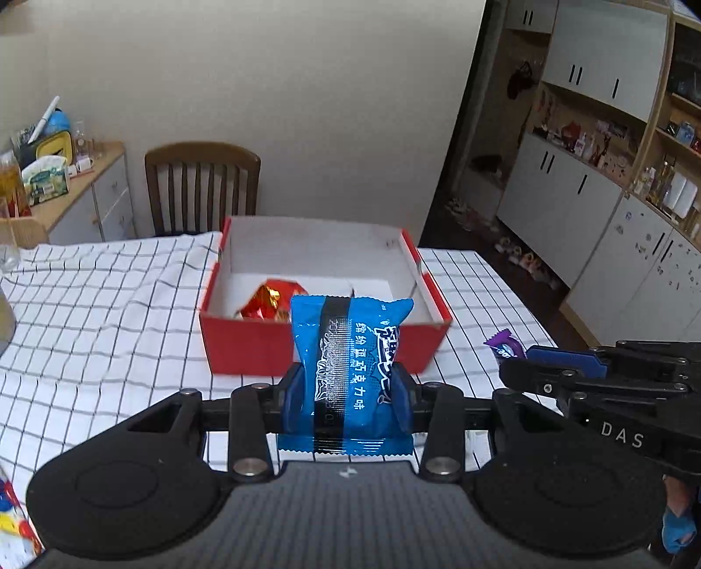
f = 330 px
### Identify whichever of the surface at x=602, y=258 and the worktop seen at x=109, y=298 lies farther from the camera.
the surface at x=602, y=258

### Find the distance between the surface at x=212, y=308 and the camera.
0.353 m

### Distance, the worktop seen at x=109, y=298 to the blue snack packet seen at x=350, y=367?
0.471 m

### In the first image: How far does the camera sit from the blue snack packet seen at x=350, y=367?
0.148 m

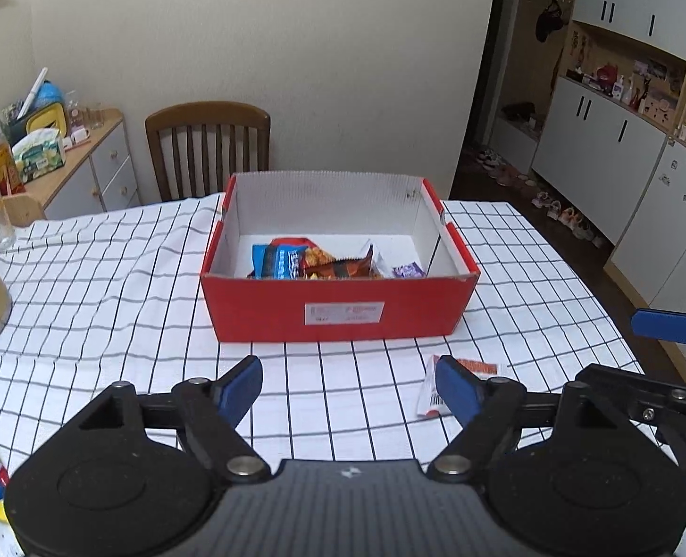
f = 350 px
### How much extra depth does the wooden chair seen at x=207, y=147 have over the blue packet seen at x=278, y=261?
0.710 m

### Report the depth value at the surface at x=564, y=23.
1.870 m

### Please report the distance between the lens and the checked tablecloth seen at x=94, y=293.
0.415 m

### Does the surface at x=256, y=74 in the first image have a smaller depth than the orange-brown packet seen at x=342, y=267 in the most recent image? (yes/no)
no

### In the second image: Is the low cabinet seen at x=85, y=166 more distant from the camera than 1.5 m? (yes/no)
no

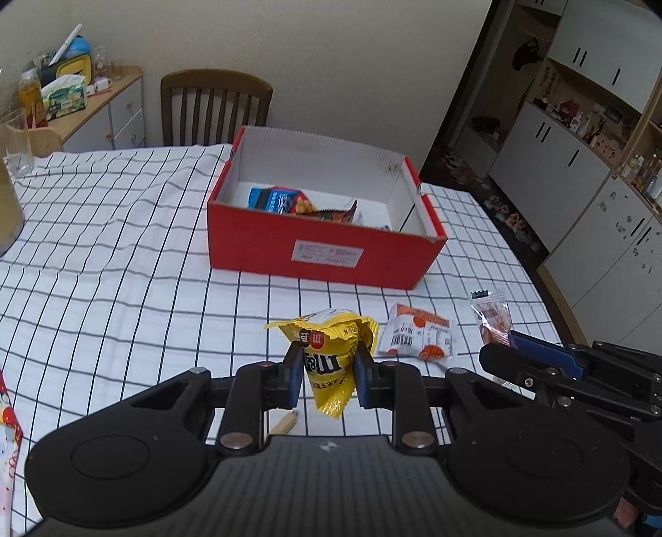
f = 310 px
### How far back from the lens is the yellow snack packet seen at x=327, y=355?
0.136 m

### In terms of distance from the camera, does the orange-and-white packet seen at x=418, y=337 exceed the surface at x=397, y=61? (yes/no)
no

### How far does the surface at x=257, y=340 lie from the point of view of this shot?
0.331 m

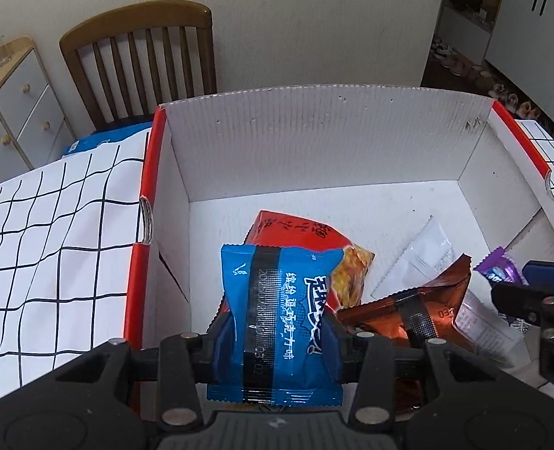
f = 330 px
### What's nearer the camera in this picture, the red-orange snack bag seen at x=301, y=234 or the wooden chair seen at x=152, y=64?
the red-orange snack bag

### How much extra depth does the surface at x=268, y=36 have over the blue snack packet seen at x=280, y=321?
0.730 m

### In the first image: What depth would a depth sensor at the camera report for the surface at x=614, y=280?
1.505 m

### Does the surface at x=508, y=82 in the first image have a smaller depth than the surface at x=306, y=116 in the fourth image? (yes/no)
no

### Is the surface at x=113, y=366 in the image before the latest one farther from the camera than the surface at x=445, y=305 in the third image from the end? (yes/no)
no

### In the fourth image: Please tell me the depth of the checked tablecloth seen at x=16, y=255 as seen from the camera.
0.259 m

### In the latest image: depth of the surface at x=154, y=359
0.091 m

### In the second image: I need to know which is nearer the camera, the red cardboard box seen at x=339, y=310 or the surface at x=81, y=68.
the red cardboard box seen at x=339, y=310

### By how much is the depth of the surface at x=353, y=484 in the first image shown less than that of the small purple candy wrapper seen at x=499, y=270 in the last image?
0.101 m

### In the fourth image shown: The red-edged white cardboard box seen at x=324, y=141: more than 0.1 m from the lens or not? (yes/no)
yes

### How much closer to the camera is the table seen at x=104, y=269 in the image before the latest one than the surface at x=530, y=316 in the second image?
0.127 m

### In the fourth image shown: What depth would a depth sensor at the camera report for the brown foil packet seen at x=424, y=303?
0.163 m

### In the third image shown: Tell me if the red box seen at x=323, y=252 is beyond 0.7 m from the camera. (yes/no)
no

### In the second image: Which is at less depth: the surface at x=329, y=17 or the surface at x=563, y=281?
the surface at x=563, y=281

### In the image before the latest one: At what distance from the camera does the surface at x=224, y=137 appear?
1.101 m

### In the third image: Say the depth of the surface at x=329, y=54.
0.941 m

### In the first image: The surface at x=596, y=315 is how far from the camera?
1.645 m

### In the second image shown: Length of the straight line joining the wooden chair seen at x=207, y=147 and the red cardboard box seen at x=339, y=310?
1.009 m

